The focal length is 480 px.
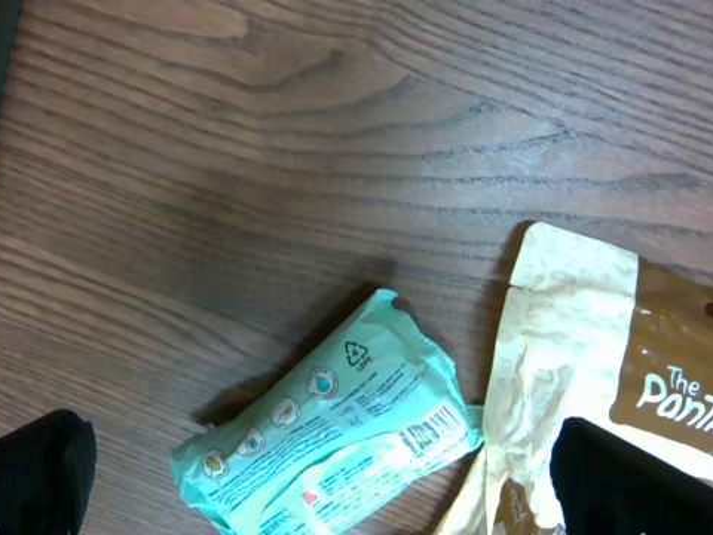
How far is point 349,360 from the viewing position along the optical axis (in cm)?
18.6

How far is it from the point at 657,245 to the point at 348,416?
14.1 centimetres

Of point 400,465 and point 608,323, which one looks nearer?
point 608,323

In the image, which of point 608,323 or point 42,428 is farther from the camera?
point 608,323

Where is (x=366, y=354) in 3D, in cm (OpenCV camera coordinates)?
(0.3, 3.3, 18.7)

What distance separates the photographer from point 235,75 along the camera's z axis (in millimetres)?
192

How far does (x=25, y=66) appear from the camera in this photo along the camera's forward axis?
0.629 ft

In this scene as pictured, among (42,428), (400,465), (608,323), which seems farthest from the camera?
(400,465)

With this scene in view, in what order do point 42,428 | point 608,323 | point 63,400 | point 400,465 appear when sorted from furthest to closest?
point 63,400
point 400,465
point 608,323
point 42,428

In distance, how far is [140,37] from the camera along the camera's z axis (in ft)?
0.621

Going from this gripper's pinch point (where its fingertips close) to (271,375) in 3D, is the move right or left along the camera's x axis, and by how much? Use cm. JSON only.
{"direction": "left", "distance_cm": 3.0}

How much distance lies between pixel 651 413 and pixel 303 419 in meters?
0.126

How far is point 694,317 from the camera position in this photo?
18.9 centimetres

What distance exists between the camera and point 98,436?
0.226 m

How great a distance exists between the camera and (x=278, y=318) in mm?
211

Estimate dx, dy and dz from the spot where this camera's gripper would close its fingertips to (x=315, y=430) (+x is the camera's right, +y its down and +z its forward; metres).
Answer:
(-0.008, 0.031, 0.096)

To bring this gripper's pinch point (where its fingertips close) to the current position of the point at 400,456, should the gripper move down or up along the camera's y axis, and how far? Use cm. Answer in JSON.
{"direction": "down", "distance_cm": 4.4}

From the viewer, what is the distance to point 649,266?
0.197m

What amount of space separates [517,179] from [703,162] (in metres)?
0.069

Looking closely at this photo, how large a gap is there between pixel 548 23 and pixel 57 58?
197 millimetres

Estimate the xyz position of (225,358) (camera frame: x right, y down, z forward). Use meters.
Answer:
(-0.060, 0.042, 0.216)

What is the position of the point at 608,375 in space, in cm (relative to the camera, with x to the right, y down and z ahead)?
(8.9, 3.8, 17.9)

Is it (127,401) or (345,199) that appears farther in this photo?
(127,401)

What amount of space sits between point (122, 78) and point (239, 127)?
5.3 cm

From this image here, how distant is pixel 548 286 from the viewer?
0.615 feet

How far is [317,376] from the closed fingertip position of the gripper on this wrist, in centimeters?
9.2

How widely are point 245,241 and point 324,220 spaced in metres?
0.035
